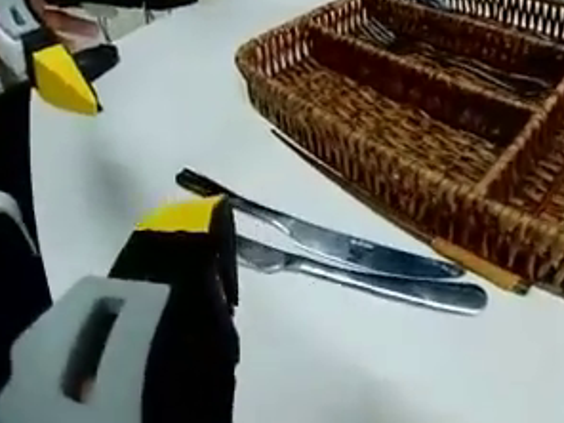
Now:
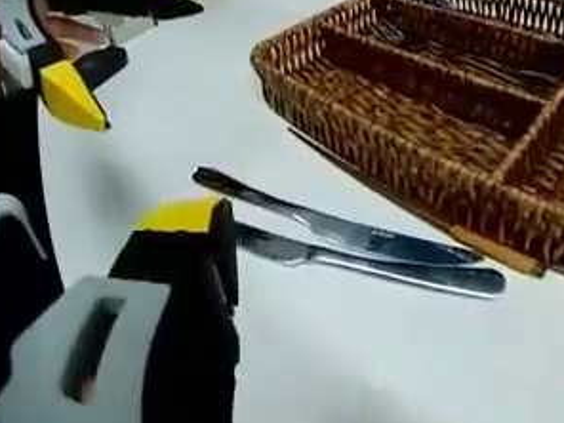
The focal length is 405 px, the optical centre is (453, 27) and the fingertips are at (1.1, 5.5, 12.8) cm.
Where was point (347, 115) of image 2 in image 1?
[328, 120]
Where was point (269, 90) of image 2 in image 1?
[254, 91]
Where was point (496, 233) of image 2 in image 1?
[479, 247]
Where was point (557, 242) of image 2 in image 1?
[542, 260]
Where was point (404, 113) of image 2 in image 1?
[391, 118]
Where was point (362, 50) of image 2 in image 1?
[349, 51]
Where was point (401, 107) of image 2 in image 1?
[387, 112]
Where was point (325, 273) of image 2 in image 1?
[305, 281]
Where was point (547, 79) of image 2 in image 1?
[540, 83]
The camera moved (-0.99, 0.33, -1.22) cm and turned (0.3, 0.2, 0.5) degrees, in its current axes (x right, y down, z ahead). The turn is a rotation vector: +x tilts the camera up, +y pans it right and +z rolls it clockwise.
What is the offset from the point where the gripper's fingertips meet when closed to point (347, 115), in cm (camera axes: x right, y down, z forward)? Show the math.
In image 1: (328, 120)
Lens distortion: too large to triangulate
Estimated depth ≈ 25.1 cm
Right of the camera ≈ -6.8 cm
Down from the camera ≈ 5.7 cm
From the fingertips = (right, down, depth) − fingertips = (-6.8, 5.7, 25.1) − (1.1, 5.5, 12.8) = (-7.9, 0.2, 12.3) cm
Would the fingertips close on that exact spot? no
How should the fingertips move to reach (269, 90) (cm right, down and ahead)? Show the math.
In image 1: (254, 91)
Lens distortion: too large to triangulate
Estimated depth ≈ 32.3 cm
Right of the camera ≈ -16.0 cm
Down from the camera ≈ 5.5 cm
From the fingertips = (right, down, depth) − fingertips = (-16.0, 5.5, 32.3) − (1.1, 5.5, 12.8) = (-17.1, 0.0, 19.5) cm
Would the fingertips close on that exact spot? no
